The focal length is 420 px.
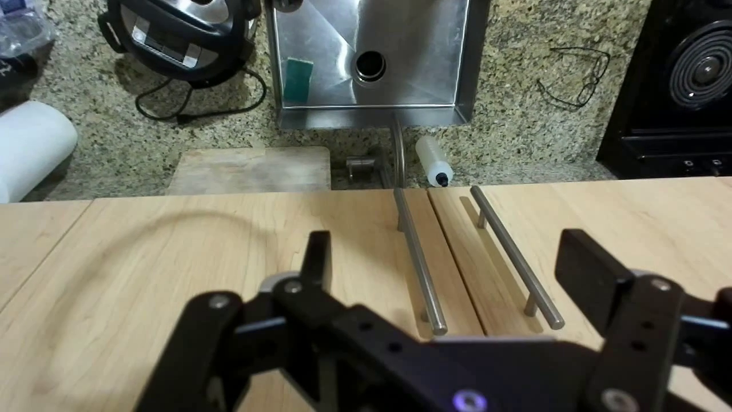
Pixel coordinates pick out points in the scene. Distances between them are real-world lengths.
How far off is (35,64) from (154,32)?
0.400 metres

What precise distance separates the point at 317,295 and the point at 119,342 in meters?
0.295

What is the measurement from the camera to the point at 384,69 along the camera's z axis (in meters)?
1.184

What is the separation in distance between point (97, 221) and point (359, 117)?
811 millimetres

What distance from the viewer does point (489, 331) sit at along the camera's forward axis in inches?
13.91

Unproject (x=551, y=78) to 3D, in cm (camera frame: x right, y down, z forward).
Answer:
(47.2, -33.3, 108.5)

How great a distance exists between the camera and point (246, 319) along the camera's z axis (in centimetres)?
11.0

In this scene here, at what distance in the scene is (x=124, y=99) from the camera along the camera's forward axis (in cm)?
99.7

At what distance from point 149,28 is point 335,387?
2.519 ft

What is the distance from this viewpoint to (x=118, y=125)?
1.032m

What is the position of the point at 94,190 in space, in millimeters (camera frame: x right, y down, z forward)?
(-694, -41, 1062)

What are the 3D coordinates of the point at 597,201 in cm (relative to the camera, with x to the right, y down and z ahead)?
(28.4, -0.7, 52.0)

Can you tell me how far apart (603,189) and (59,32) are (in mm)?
1094

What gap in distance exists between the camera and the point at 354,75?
46.52 inches

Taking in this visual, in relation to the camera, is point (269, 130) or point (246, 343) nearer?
point (246, 343)

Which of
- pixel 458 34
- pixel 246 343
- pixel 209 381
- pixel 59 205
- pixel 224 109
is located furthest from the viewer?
pixel 458 34

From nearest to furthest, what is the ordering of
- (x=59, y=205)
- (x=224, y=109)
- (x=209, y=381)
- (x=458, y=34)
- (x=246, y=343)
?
(x=209, y=381) < (x=246, y=343) < (x=59, y=205) < (x=224, y=109) < (x=458, y=34)

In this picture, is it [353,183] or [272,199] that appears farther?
[353,183]

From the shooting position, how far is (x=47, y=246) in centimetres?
42.2

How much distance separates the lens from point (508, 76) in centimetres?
107.0

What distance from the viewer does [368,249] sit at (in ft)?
1.417

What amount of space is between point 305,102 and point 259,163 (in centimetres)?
25.4

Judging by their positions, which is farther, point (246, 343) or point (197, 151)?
point (197, 151)
